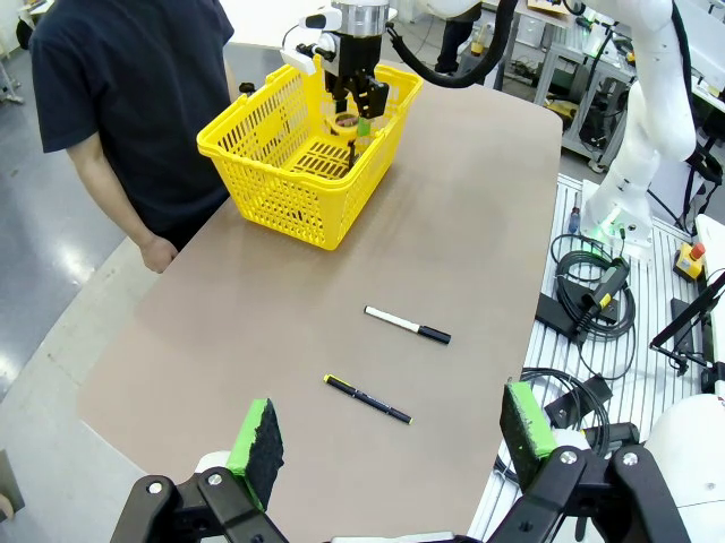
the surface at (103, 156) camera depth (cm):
68.3
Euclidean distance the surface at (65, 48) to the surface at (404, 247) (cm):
69.5
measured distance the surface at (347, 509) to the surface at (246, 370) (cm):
23.9
